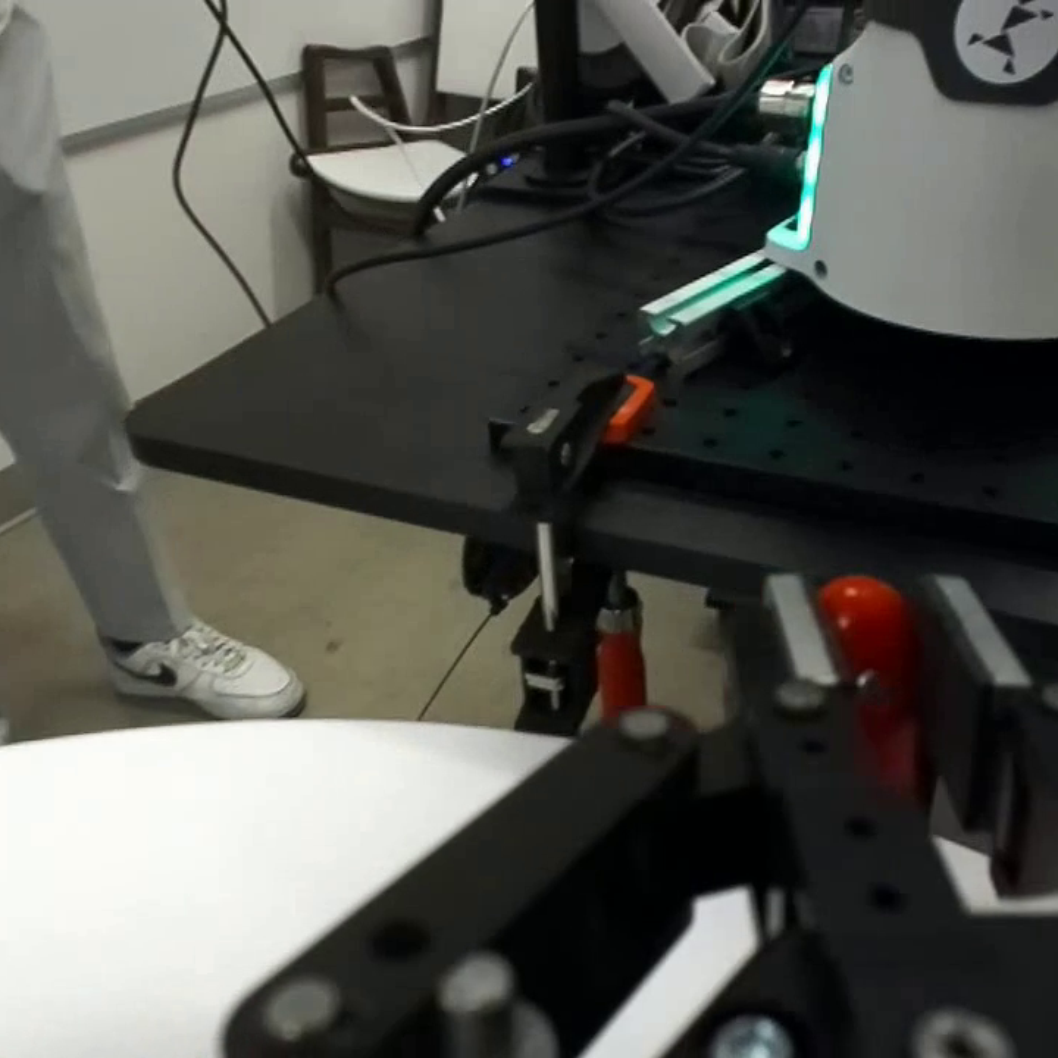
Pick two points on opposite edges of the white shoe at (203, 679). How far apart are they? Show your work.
Physical size ≈ 10.8 cm
Opposite edges: (196, 707), (216, 629)
Apparent size = sqrt((216 - 196)^2 + (707 - 629)^2) = 81 px
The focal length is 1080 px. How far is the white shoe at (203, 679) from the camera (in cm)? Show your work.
Distance from the camera = focal length * physical size / apparent size = 1080 * 10.8 / 81 = 144.0 cm
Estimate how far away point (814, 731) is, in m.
0.121
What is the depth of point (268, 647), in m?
1.586
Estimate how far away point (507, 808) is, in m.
0.105
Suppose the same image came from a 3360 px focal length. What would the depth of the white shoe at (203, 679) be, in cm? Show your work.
Distance from the camera = focal length * physical size / apparent size = 3360 * 10.8 / 81 = 448.0 cm
